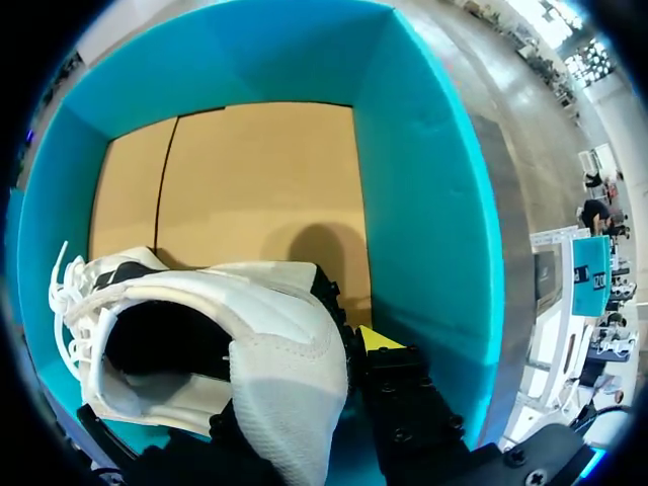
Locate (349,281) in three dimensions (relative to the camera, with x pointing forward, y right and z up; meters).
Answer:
(0.190, 0.010, -0.030)

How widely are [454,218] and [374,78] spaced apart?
142mm

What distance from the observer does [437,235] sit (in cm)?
9.5

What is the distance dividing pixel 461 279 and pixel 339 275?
0.397 ft

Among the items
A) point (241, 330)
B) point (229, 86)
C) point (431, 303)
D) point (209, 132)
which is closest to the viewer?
point (241, 330)

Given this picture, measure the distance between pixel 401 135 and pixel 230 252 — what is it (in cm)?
16.4

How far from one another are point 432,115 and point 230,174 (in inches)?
6.92

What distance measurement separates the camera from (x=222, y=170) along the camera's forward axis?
0.174 metres

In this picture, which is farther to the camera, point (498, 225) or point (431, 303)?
point (431, 303)

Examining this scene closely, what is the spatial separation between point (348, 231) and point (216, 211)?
0.125 m

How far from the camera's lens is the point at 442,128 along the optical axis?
7.9cm

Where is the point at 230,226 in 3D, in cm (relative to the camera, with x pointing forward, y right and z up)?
(17.3, -9.6, 2.0)

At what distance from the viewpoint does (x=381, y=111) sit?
5.46 inches

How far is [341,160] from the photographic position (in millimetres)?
199

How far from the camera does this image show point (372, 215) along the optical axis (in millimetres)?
181

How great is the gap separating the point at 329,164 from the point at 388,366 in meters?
0.179

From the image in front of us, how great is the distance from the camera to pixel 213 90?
146 mm

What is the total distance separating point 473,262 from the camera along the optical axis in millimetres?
73

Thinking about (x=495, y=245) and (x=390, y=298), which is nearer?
(x=495, y=245)

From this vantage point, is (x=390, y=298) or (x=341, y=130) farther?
(x=341, y=130)

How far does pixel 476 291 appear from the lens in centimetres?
7.1

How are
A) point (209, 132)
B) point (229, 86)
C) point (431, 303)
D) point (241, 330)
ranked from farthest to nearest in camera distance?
point (209, 132) > point (229, 86) > point (431, 303) > point (241, 330)

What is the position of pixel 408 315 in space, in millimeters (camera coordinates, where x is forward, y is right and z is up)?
(126, 45, -42)
